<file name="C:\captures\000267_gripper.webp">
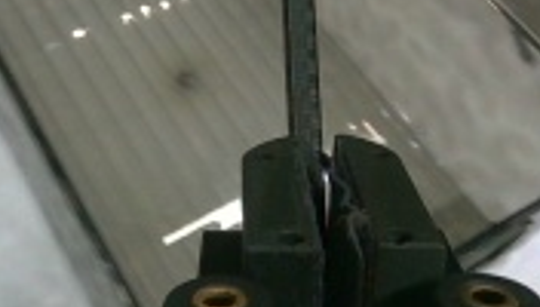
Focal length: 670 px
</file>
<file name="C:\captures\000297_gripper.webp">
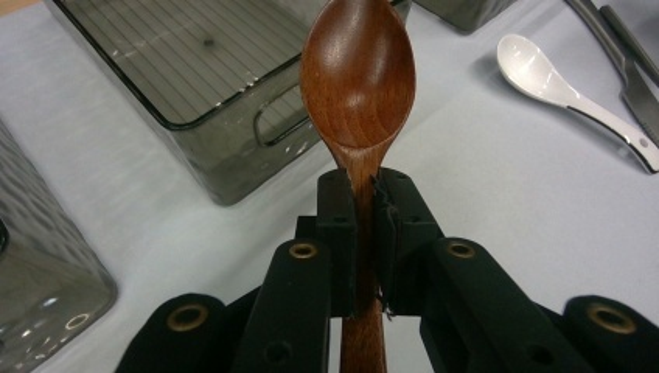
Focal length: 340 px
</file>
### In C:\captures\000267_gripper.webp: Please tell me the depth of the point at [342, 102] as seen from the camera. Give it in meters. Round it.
0.29 meters

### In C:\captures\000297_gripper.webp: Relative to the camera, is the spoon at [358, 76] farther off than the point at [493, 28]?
no

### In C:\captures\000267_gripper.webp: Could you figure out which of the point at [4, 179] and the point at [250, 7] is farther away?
the point at [250, 7]

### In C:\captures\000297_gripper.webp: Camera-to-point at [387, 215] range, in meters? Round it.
0.08 meters

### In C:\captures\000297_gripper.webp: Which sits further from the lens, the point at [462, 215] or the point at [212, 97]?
the point at [212, 97]

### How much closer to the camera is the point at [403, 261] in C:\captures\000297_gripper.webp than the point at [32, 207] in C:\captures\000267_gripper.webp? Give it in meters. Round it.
0.16 meters

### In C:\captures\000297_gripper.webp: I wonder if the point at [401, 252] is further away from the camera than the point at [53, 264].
no

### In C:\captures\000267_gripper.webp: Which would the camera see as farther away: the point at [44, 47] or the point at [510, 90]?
the point at [44, 47]

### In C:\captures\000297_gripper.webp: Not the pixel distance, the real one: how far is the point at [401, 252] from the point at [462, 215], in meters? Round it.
0.14 meters

